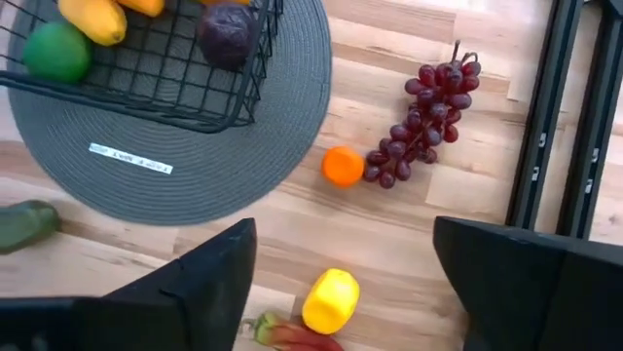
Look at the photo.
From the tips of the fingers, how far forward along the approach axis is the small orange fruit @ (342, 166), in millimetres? About 209 mm.
